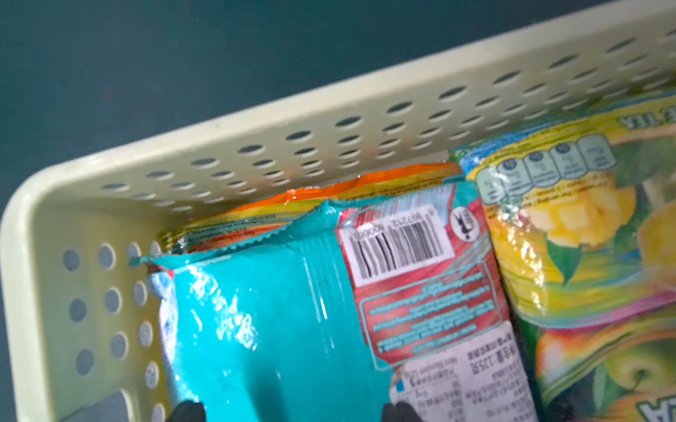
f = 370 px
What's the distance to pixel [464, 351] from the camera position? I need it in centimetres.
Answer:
~12.4 centimetres
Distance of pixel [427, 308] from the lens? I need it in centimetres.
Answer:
~12.4 centimetres
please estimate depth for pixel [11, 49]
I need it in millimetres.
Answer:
~190 millimetres
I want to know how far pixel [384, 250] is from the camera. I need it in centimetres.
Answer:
~12.5 centimetres
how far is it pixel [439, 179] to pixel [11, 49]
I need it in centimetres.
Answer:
~24.2 centimetres
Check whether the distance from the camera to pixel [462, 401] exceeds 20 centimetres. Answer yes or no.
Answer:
no
